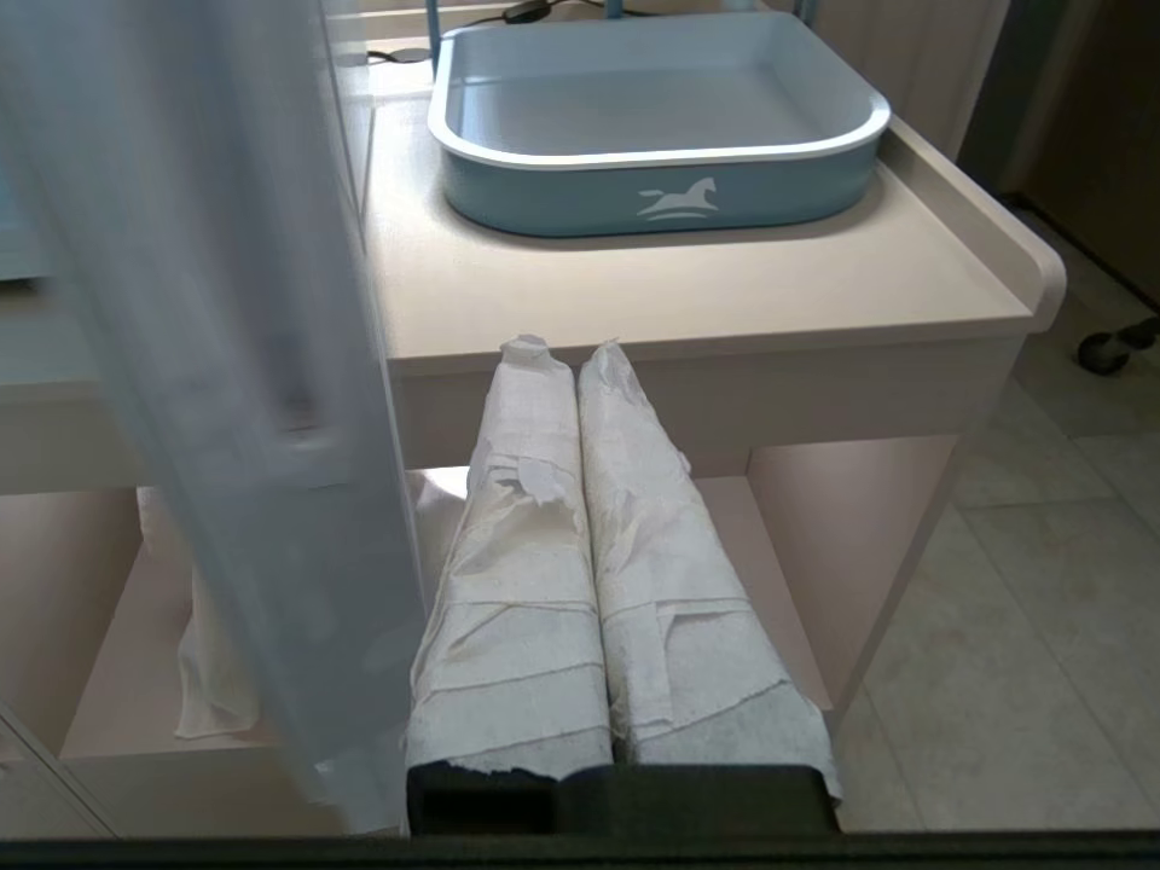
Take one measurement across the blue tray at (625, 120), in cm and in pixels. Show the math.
Real size: about 34.0 cm
Edge pixels: (430, 131), (889, 107)
Apparent size = sqrt((889 - 430)^2 + (131 - 107)^2) = 460 px
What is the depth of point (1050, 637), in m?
1.323
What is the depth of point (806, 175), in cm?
54.3
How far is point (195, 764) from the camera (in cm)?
84.0
